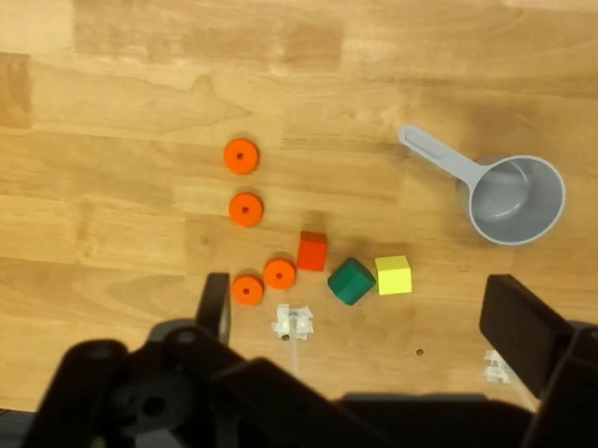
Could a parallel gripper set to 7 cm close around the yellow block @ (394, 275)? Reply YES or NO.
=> YES
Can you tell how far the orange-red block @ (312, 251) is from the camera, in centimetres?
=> About 49.8 cm
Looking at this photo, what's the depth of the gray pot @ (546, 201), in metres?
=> About 0.462 m
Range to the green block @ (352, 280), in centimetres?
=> About 49.8 cm
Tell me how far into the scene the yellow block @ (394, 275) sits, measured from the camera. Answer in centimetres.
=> About 50.4 cm
